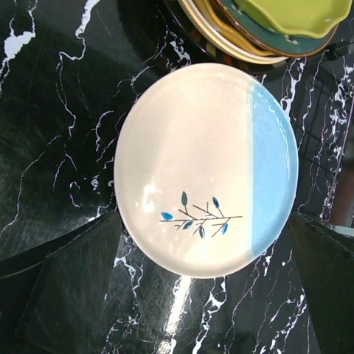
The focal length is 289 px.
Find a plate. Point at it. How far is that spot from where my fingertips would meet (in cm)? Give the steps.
Where the fingertips would meet: pixel (206, 217), depth ≈ 14.9 cm
Plate: pixel (206, 168), depth ≈ 28.1 cm
Forward = object depth - fingertip depth = 28.1 - 14.9 = 13.2 cm
Right of the fingertips ≈ -0.2 cm
Down from the fingertips ≈ -3.0 cm
Distance = √(forward² + right² + down²) = √(13.2² + (-0.2)² + (-3.0)²) = 13.5 cm
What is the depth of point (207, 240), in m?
0.286
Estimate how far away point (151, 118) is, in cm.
24.6
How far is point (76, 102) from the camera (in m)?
0.248
